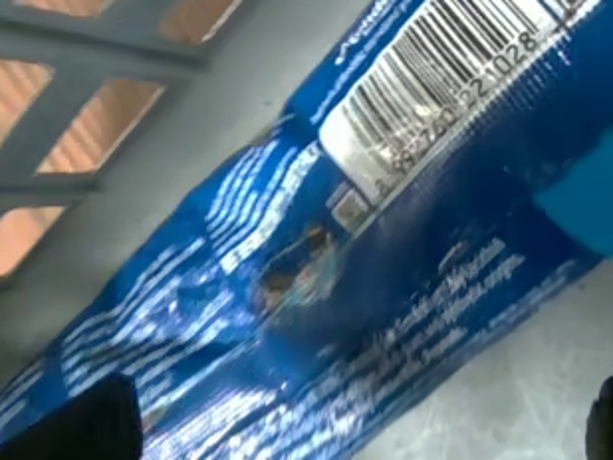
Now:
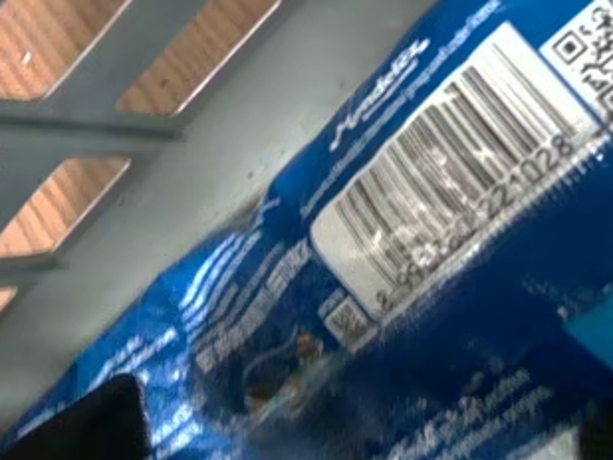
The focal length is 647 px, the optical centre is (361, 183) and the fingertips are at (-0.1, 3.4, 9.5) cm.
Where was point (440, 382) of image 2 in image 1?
[429, 254]
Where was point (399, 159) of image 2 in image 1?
[394, 64]
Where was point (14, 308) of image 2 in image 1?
[60, 227]
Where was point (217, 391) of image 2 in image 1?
[240, 288]
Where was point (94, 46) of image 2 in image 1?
out of view
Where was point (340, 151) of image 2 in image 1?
[344, 64]
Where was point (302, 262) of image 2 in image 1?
[312, 161]
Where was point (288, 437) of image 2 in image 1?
[301, 321]
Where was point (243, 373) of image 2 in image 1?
[262, 269]
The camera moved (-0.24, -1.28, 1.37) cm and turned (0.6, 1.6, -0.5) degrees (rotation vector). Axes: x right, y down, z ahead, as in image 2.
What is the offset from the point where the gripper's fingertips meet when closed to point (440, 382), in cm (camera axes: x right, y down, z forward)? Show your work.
Same point in image 1: (429, 254)
Lens distortion: small
Corrected for the turn = (429, 254) rotated by (-0.6, -1.6, 0.5) degrees = (410, 261)
Parallax in y = 261 − 382 = -121 px
Pixels from centre = 261 − 183 = 78 px
Depth = (focal length × move down − pixels from centre × move ahead) / parallax = (647 × (-1.28) − 78 × 1.37) / (-121) = (-828.16 − 106.86) / (-121) = -935.02 / (-121) = 7.7 cm
Right of the camera = (x − centre x) × depth / focal length = (440 − 361) × 7.7 / 647 = 0.9 cm
Down from the camera = (y − centre y) × depth / focal length = (382 − 183) × 7.7 / 647 = 2.4 cm
From the fingertips = (right, down, depth) − fingertips = (0.9, 2.4, 7.7) − (-0.1, 3.4, 9.5) = (1.0, -1.0, -1.8) cm
Between the fingers? maybe
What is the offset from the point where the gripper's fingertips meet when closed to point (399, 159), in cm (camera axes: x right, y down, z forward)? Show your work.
Same point in image 1: (394, 64)
Lens distortion: small
Corrected for the turn = (394, 64) rotated by (-0.6, -1.6, 0.5) degrees = (377, 71)
Parallax in y = 71 − 159 = -88 px
Pixels from centre = 71 − 183 = -112 px
Depth = (focal length × move down − pixels from centre × move ahead) / parallax = (647 × (-1.28) − (-112) × 1.37) / (-88) = (-828.16 − (-153.44)) / (-88) = -674.72 / (-88) = 7.7 cm
Right of the camera = (x − centre x) × depth / focal length = (399 − 361) × 7.7 / 647 = 0.5 cm
Down from the camera = (y − centre y) × depth / focal length = (159 − 183) × 7.7 / 647 = -0.3 cm
From the fingertips = (right, down, depth) − fingertips = (0.5, -0.3, 7.7) − (-0.1, 3.4, 9.5) = (0.6, -3.7, -1.8) cm
Between the fingers? no
